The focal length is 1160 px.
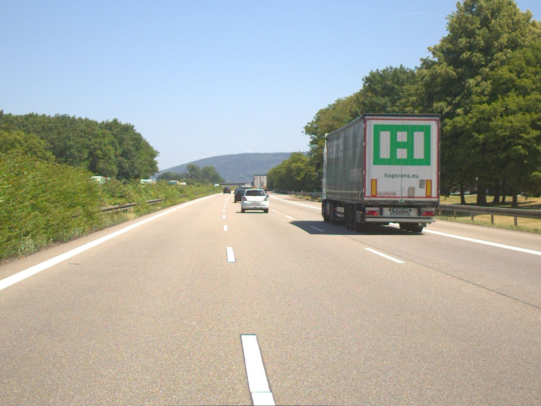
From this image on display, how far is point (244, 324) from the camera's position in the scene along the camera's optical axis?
42.3 feet

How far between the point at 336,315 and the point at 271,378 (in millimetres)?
4642

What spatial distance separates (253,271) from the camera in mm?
20814

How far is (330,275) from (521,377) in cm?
1086

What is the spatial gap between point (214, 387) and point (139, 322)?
173 inches

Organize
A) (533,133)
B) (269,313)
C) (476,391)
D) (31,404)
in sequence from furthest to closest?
(533,133)
(269,313)
(476,391)
(31,404)

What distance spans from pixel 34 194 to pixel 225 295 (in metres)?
10.8

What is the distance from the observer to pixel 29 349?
1091 centimetres

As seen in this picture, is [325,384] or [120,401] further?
[325,384]

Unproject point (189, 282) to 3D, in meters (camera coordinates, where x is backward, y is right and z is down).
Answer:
(-18.63, -1.31, 1.27)

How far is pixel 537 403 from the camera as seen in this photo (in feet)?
27.6

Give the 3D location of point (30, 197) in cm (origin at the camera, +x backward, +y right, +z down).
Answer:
(-2449, -509, -12)

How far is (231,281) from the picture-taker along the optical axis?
744 inches

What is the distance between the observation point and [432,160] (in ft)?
123

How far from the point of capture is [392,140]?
37397mm

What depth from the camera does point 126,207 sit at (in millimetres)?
50297

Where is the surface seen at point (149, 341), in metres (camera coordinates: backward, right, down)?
(-11.45, -1.20, 1.36)

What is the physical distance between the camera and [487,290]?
57.9 ft

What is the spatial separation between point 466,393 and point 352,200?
125ft

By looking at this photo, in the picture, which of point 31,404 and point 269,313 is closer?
point 31,404

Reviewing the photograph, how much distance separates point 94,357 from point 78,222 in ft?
74.3

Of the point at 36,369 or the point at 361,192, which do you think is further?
the point at 361,192

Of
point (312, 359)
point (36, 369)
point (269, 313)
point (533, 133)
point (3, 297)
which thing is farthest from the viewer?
point (533, 133)
